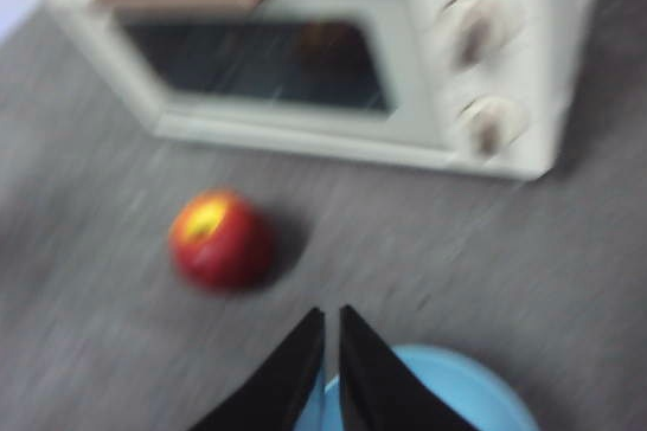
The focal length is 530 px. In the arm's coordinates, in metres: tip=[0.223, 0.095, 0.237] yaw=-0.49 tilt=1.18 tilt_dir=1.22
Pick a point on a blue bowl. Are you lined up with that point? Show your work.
Blue bowl: at (480, 398)
Going straight down, the gripper lands: below the image
Offset right in the image ~ 0.021 m
Offset up in the image ~ 0.054 m
Image right, in the arm's axes = (cos(yaw), sin(yaw)) = (cos(-0.49), sin(-0.49)) = (0.882, -0.471)
Image up, in the arm's axes = (-sin(yaw), cos(yaw)) = (0.471, 0.882)
Move = offset right * image right + offset up * image up = 0.021 * (0.882, -0.471) + 0.054 * (0.471, 0.882) = (0.044, 0.038) m
Target = tip + move = (0.223, 0.095) + (0.044, 0.038) = (0.267, 0.133) m
Length of the move = sqrt(0.044**2 + 0.038**2) = 0.058 m
Lined up (within 0.02 m)? 0.058 >= 0.02, so no
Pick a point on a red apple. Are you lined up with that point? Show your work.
Red apple: at (218, 239)
Going straight down, the gripper lands: below the image
Offset right in the image ~ -0.127 m
Offset up in the image ~ 0.169 m
Image right, in the arm's axes = (cos(yaw), sin(yaw)) = (cos(-0.49), sin(-0.49)) = (0.882, -0.471)
Image up, in the arm's axes = (-sin(yaw), cos(yaw)) = (0.471, 0.882)
Move = offset right * image right + offset up * image up = -0.127 * (0.882, -0.471) + 0.169 * (0.471, 0.882) = (-0.032, 0.209) m
Target = tip + move = (0.223, 0.095) + (-0.032, 0.209) = (0.191, 0.304) m
Length of the move = sqrt((-0.032)**2 + 0.209**2) = 0.211 m
Lined up (within 0.02 m)? 0.211 >= 0.02, so no
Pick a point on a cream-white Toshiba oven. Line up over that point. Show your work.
Cream-white Toshiba oven: at (320, 42)
Going straight down, the gripper lands: below the image
Offset right in the image ~ -0.028 m
Offset up in the image ~ 0.249 m
Image right, in the arm's axes = (cos(yaw), sin(yaw)) = (cos(-0.49), sin(-0.49)) = (0.882, -0.471)
Image up, in the arm's axes = (-sin(yaw), cos(yaw)) = (0.471, 0.882)
Move = offset right * image right + offset up * image up = -0.028 * (0.882, -0.471) + 0.249 * (0.471, 0.882) = (0.093, 0.233) m
Target = tip + move = (0.223, 0.095) + (0.093, 0.233) = (0.316, 0.328) m
Length of the move = sqrt(0.093**2 + 0.233**2) = 0.251 m
Lined up to begin with (within 0.02 m)? 0.251 >= 0.02, so no
